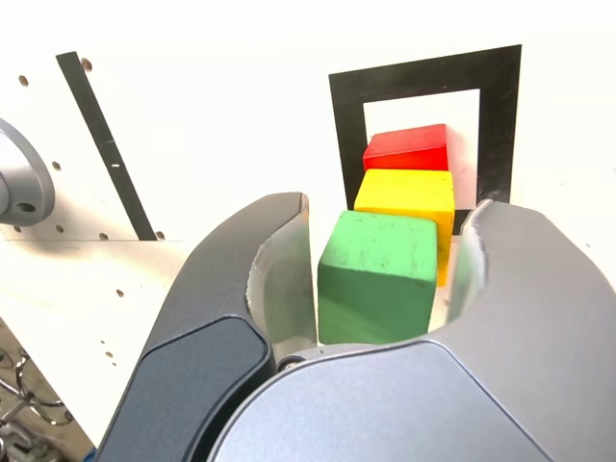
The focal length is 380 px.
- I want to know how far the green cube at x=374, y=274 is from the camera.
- about 0.121 meters
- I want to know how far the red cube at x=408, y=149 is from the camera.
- about 0.186 meters
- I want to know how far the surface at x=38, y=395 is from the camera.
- about 2.180 meters
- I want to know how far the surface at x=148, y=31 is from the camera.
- about 0.232 meters
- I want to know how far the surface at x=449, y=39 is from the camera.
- about 0.189 meters
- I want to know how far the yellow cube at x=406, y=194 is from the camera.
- about 0.163 meters
